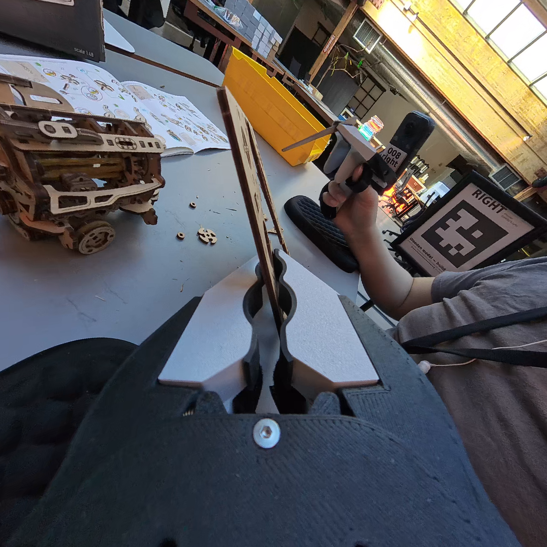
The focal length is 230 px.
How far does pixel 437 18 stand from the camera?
4831 mm

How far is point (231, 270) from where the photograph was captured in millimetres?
246

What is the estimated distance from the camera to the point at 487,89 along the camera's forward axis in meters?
4.962

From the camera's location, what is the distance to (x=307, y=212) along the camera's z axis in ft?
1.424

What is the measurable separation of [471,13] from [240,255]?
788.1cm

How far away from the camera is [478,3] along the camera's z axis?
445.6 cm

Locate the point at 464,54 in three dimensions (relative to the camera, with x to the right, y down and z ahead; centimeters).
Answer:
(406.3, -465.0, 488.1)

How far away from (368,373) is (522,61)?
7900 mm

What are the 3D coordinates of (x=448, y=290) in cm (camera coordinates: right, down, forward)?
(29.9, 2.9, 39.2)

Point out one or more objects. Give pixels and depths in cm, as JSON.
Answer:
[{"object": "open booklet", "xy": [133, 103], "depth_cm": 29.5}, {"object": "yellow bin", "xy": [266, 109], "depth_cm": 56.9}, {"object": "partly built wooden model", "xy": [74, 183], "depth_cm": 13.1}, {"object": "stick", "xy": [308, 139], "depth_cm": 29.2}, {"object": "grey table", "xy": [118, 281], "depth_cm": 16.9}, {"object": "flat wooden part sheet", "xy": [245, 177], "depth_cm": 8.2}]

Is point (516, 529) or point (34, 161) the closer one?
point (34, 161)

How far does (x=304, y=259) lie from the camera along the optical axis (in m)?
0.356

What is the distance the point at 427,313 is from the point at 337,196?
0.722ft

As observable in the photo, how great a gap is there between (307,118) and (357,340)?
813mm

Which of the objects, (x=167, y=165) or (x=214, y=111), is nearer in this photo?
(x=167, y=165)

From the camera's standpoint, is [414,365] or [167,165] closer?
[414,365]

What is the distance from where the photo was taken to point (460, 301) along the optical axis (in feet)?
1.056

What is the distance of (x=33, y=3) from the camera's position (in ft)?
0.790
